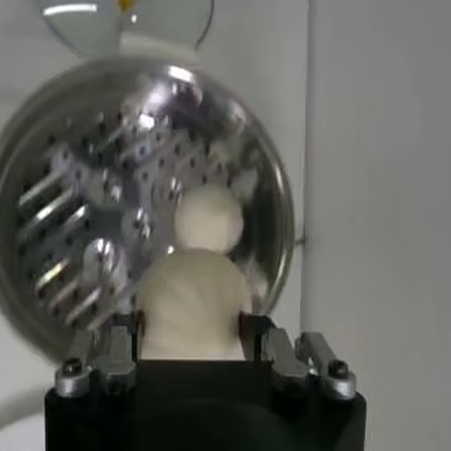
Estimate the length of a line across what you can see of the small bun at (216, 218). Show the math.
Physical size ~ 7.1 cm
Edges: (175, 211), (243, 224)
Apparent size = sqrt((243 - 175)**2 + (224 - 211)**2) = 69 px
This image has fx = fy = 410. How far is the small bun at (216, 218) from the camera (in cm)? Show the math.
Depth = focal length * physical size / apparent size = 410 * 7.1 / 69 = 42.2 cm
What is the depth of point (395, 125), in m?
0.516
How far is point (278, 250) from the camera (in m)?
0.411
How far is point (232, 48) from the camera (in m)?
0.660
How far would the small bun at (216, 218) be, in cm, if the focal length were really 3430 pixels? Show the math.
Depth = focal length * physical size / apparent size = 3430 * 7.1 / 69 = 352.9 cm
